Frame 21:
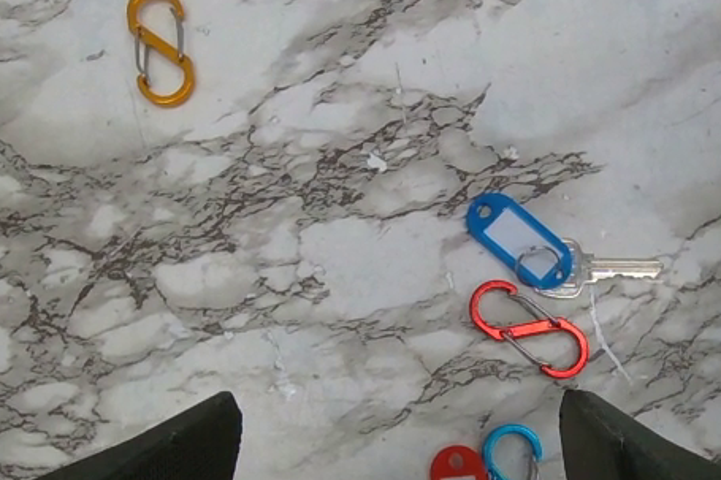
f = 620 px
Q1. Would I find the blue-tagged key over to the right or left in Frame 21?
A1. right

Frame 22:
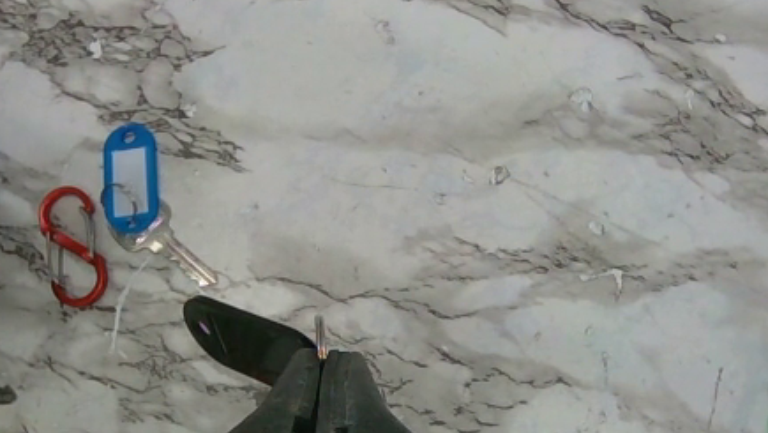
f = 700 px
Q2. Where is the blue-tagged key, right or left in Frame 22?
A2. left

